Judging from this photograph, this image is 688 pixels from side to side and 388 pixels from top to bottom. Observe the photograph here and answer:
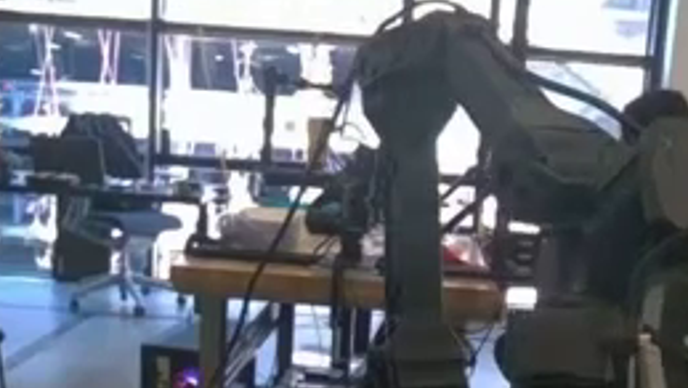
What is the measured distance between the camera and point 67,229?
4.42m

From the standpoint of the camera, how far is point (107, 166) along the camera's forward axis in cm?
431.7

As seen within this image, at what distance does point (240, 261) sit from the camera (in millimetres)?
2058

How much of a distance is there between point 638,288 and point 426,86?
0.30 metres

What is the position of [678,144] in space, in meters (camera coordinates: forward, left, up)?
(0.425, -0.168, 0.025)

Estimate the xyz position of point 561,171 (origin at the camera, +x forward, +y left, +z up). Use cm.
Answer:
(46.9, -12.0, 1.2)

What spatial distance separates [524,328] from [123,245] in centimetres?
421.7

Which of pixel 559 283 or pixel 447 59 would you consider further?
pixel 447 59

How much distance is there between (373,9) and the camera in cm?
444.5

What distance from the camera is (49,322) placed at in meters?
4.35

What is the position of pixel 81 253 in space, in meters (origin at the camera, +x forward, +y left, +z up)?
(4.437, 1.313, -0.312)

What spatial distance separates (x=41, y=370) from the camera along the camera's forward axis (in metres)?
3.59

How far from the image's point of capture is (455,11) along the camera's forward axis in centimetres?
64.9

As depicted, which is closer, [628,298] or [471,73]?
[628,298]

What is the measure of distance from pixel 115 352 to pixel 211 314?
2.05m

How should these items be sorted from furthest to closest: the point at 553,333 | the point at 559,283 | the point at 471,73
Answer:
1. the point at 471,73
2. the point at 559,283
3. the point at 553,333

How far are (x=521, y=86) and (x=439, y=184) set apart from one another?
0.15m

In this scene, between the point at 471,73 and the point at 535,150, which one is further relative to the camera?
the point at 471,73

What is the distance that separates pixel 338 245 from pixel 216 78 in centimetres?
258.8

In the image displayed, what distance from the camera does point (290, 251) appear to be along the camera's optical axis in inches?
82.35

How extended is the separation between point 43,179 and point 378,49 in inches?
147.23

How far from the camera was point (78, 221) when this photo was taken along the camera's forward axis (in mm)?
4418

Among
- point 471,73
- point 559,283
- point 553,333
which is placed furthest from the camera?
point 471,73
